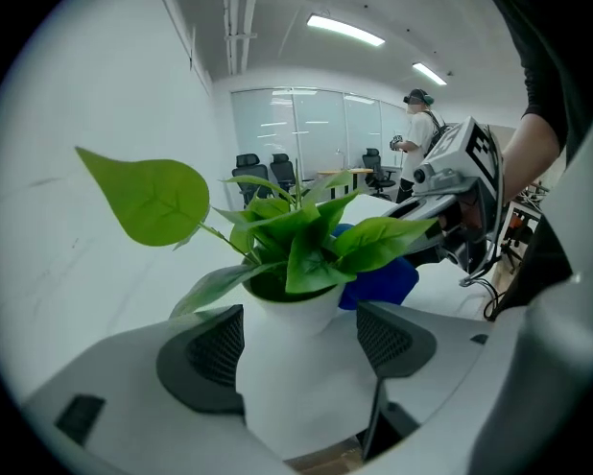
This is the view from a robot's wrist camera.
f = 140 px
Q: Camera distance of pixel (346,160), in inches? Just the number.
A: 101.9
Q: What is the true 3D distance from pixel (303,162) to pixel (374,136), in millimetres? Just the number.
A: 1774
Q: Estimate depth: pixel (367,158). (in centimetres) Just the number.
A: 257.0
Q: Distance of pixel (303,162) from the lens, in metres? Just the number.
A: 2.390
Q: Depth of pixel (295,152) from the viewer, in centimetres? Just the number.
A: 227.1
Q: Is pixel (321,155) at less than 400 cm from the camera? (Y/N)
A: Y
